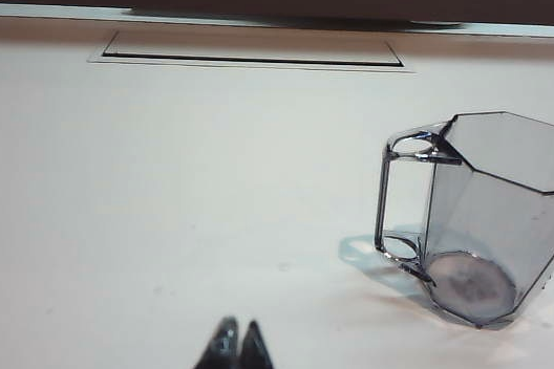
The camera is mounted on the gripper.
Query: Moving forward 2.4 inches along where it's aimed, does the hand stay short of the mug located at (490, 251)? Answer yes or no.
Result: yes
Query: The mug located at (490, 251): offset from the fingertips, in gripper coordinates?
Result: right by 4.4 inches / down by 3.3 inches / forward by 4.9 inches
